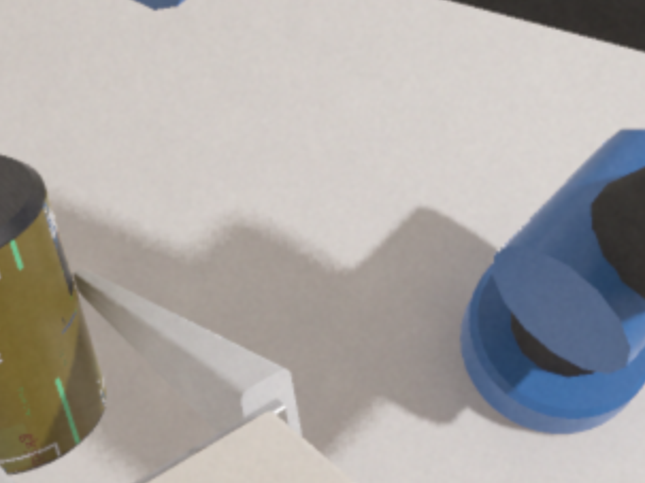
From where this photo was taken, how far away is point column 539, row 318? Roughly is fine. Use a full sentence.
Answer: The depth of point column 539, row 318 is 67 cm.
From where this photo was taken, how far away is point column 614, row 381? Roughly is fine. Use a full sentence.
Answer: The depth of point column 614, row 381 is 74 cm.
From where this photo was taken, how far away is point column 594, row 407? Roughly is fine. Use a full sentence.
Answer: The depth of point column 594, row 407 is 73 cm.
From where this photo was taken, how far away is point column 477, row 360? Roughly is fine. Use a full sentence.
Answer: The depth of point column 477, row 360 is 75 cm.
From where this photo was taken, how far away is point column 560, row 303? Roughly is fine. Use a full sentence.
Answer: The depth of point column 560, row 303 is 65 cm.
